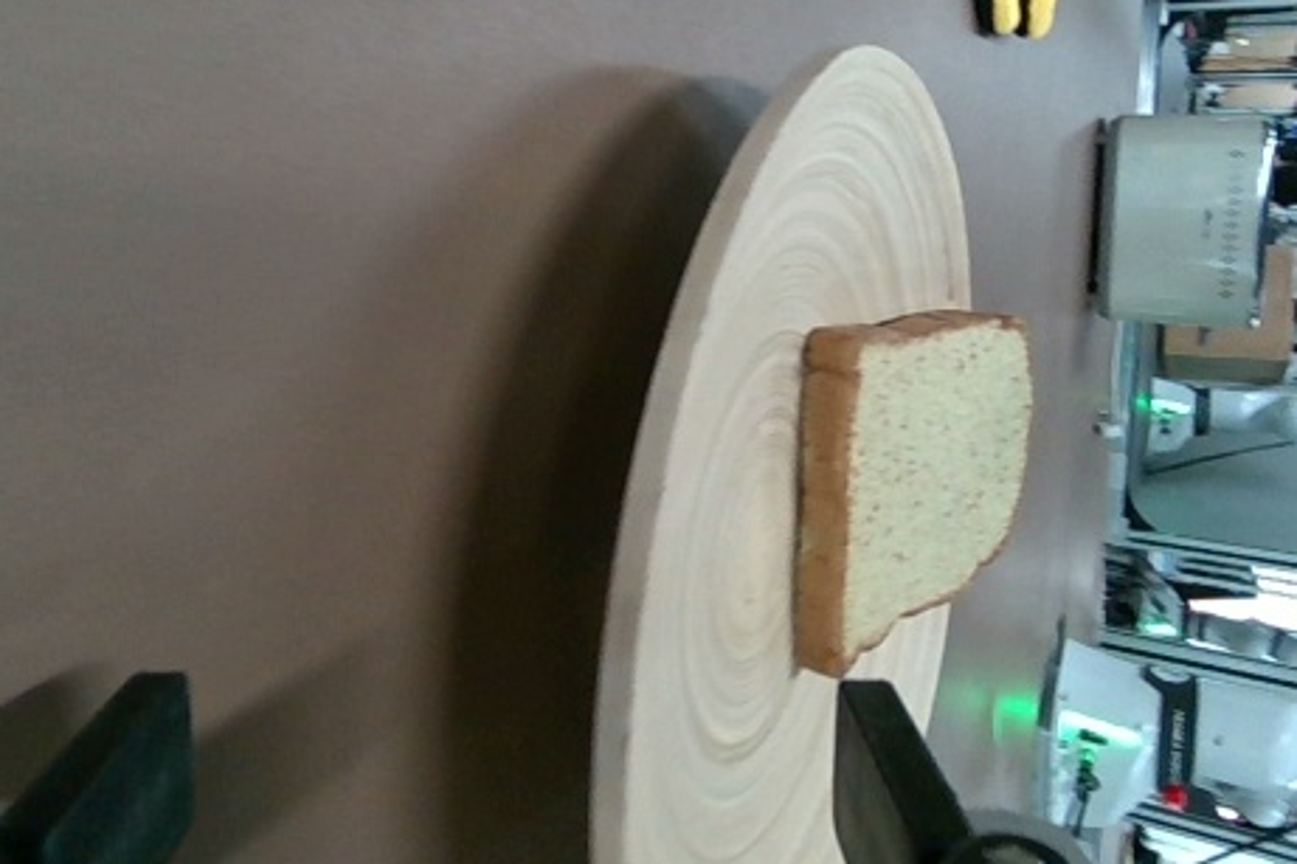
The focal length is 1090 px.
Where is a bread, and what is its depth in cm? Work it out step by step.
Pixel: (918, 403)
Edges: (909, 611), (918, 316)
Span in pixels = √((918 − 909)² + (611 − 316)²) = 295 px
Real span ≈ 10.7 cm
Distance from the camera = focal length × real span ÷ span in pixels = 1090 × 10.7 ÷ 295 = 39.5 cm
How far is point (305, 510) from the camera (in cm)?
18.0
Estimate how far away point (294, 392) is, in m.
0.175
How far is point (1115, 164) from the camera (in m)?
1.270
